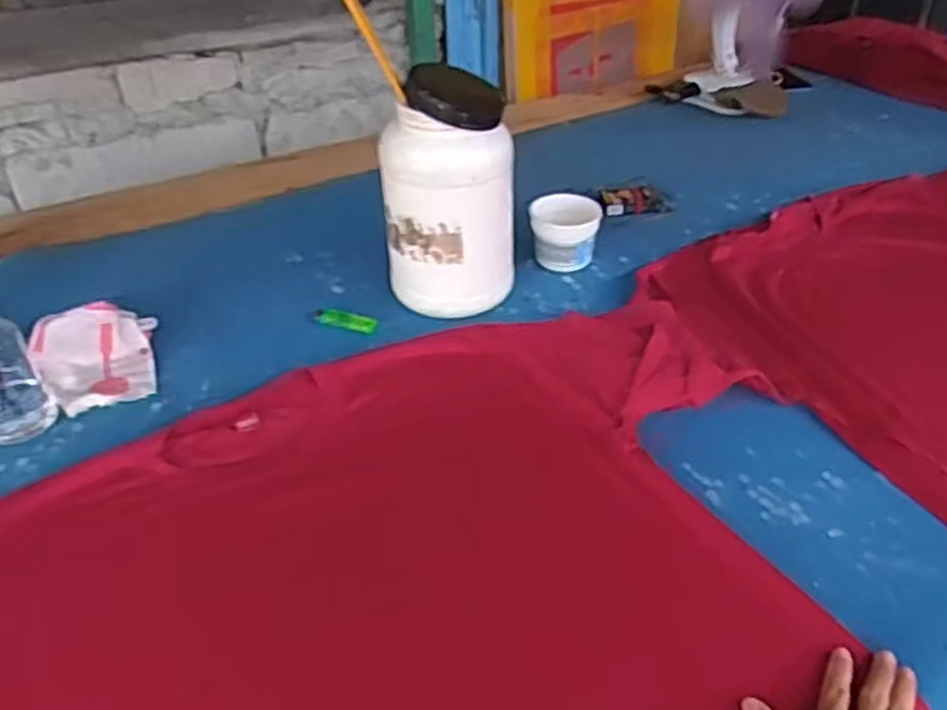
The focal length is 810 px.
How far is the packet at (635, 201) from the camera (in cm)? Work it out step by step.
Opposite edges: (600, 203), (669, 197)
True size ≈ 10.7 cm
Size in pixels = sqrt((669 - 600)^2 + (203 - 197)^2) = 69 px
Distance = focal length * true size / size in pixels = 810 * 10.7 / 69 = 125.6 cm
